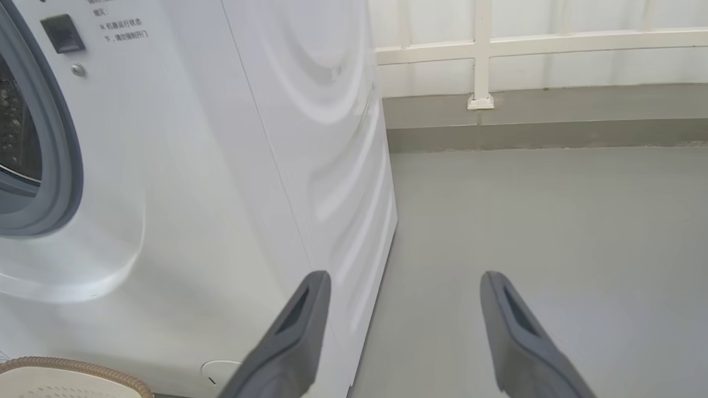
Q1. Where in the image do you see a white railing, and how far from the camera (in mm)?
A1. (556, 39), 863 mm

